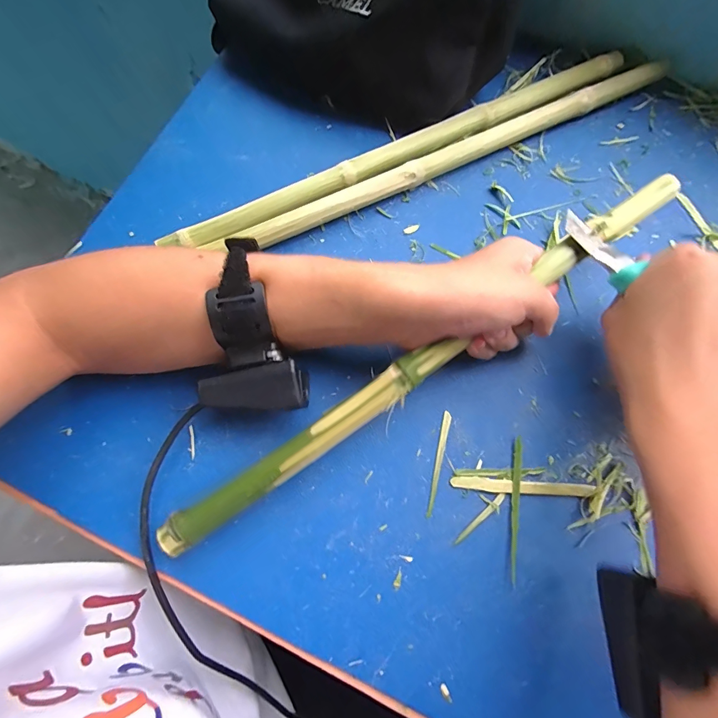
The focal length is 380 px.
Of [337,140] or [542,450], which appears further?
[337,140]

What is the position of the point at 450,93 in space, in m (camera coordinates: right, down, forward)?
(0.082, -0.237, 0.336)

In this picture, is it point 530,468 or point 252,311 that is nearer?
point 252,311

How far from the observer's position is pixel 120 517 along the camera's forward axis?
266 mm

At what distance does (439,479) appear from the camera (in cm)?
27.2

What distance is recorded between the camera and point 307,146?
37.1cm

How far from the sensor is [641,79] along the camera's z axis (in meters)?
0.36

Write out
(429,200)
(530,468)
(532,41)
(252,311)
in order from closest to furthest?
(252,311) < (530,468) < (429,200) < (532,41)

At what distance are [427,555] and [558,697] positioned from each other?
0.11 meters

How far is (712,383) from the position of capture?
0.20 metres

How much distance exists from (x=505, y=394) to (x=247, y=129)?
0.34 metres

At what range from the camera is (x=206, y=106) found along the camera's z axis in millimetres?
365

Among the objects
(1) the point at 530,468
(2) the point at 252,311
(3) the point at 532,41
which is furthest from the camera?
(3) the point at 532,41

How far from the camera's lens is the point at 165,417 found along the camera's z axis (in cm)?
28.5

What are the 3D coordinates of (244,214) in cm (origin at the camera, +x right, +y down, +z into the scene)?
(-9.7, -12.2, 31.9)

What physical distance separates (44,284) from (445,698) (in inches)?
14.06

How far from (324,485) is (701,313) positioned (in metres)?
0.25

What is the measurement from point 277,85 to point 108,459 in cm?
37.5

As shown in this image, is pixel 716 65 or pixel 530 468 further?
pixel 716 65

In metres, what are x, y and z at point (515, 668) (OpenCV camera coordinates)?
(0.100, 0.198, 0.241)

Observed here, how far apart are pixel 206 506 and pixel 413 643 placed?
160mm

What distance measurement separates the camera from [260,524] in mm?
262

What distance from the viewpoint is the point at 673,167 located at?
35.5 centimetres
